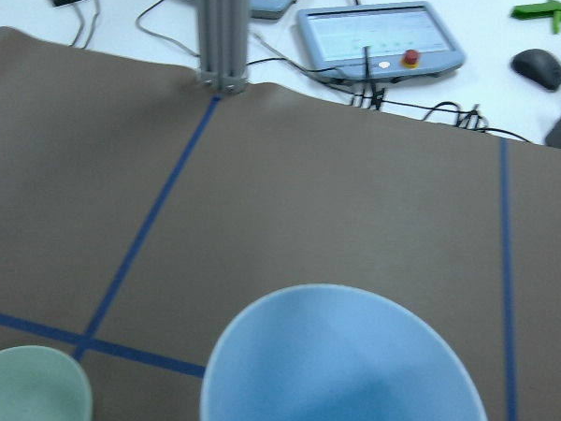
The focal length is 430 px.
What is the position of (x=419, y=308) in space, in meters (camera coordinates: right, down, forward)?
(0.142, 0.100, 0.439)

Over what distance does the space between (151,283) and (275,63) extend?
1.809 feet

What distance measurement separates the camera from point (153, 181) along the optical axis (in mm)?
514

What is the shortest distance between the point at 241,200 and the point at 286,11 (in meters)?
0.595

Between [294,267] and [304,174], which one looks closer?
[294,267]

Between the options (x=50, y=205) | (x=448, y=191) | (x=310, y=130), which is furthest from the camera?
(x=310, y=130)

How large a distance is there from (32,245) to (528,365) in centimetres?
51.3

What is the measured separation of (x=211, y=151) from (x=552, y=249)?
423 mm

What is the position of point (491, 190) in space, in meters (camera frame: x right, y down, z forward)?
(0.266, -0.025, 0.543)

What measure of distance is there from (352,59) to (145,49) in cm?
40.4

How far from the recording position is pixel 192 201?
50.1cm

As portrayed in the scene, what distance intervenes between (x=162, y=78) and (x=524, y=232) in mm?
523

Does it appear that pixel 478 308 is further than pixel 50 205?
No

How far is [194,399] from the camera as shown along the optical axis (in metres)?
0.373

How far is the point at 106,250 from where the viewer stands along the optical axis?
0.456 meters

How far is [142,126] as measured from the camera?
1.865 ft

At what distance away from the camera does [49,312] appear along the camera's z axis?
1.352 feet

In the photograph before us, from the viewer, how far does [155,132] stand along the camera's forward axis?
0.564 metres

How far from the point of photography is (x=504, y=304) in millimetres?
448

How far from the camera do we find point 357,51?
838mm

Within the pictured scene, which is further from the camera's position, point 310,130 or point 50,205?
point 310,130

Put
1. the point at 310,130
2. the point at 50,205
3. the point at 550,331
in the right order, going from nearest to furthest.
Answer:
the point at 550,331, the point at 50,205, the point at 310,130

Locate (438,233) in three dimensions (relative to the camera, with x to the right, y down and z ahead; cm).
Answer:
(18.3, 2.6, 49.7)
